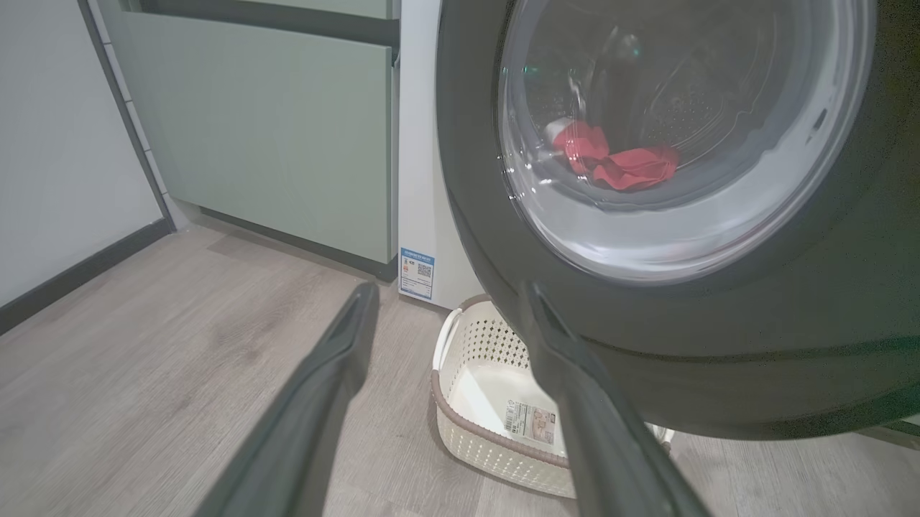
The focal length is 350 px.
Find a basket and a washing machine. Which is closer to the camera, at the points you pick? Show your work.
Basket: at (493, 403), depth ≈ 60.9 cm
Washing machine: at (678, 135), depth ≈ 46.7 cm
Depths: 46.7 < 60.9
Closer to the camera: washing machine
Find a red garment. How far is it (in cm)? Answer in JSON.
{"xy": [630, 169], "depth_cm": 51.2}
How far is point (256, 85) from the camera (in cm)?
58.0
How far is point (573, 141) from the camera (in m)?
0.533
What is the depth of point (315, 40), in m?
0.503
